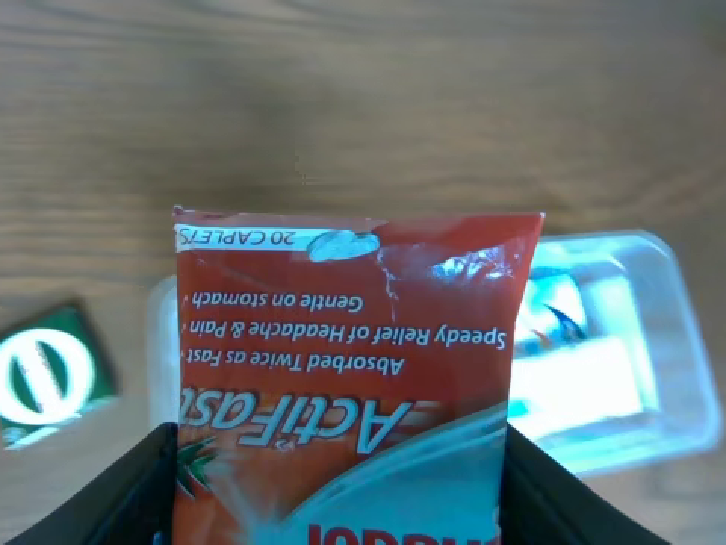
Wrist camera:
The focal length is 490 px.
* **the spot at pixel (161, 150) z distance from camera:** 35.6 cm
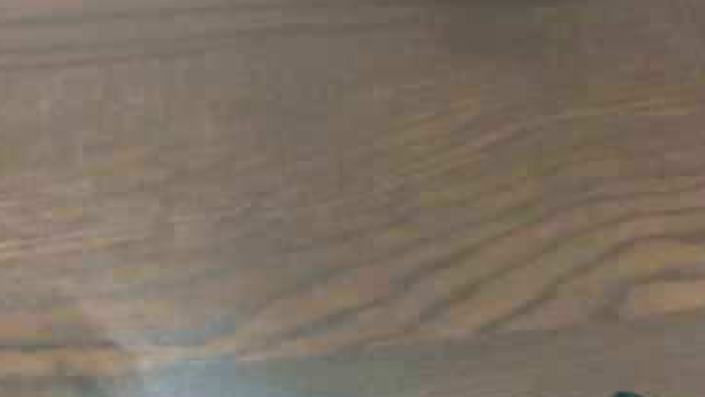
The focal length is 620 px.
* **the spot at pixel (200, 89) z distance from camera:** 37.7 cm
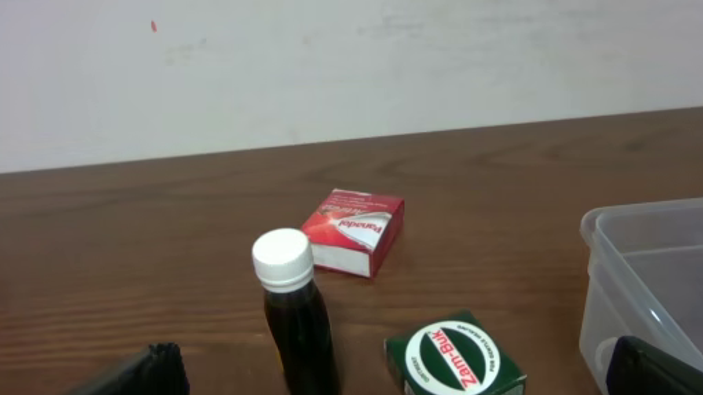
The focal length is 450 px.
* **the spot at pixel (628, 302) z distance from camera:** 19.8 cm
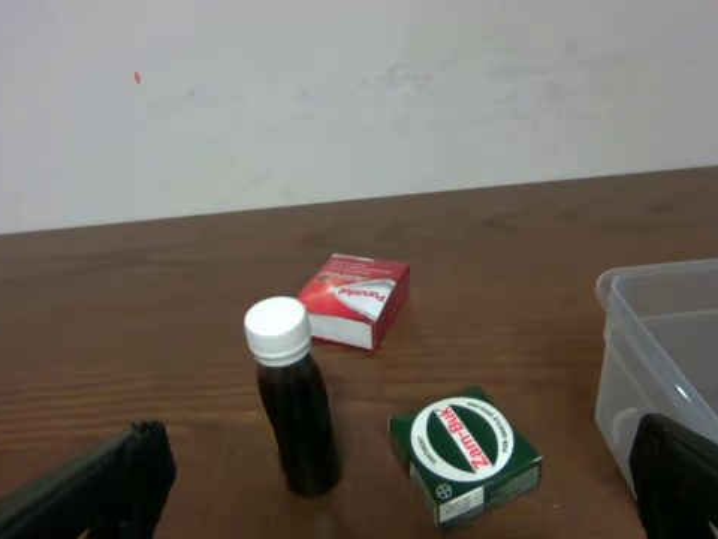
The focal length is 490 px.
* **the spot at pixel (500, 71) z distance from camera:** 53.4 cm
